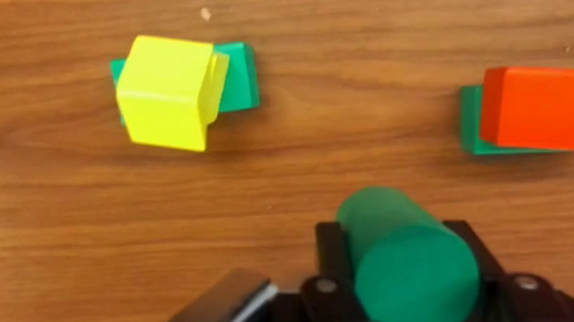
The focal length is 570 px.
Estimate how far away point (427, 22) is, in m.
0.268
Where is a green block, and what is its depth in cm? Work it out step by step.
Location: (240, 96)
Opposite edges: (234, 42), (239, 109)
Span in pixels = √((239 - 234)² + (109 - 42)²) = 67 px
Actual span ≈ 2.9 cm
Depth = focal length × actual span / span in pixels = 570 × 2.9 / 67 = 24.7 cm
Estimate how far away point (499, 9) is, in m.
0.264
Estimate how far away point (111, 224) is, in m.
0.298
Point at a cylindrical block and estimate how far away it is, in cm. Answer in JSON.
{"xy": [416, 270], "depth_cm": 14.0}
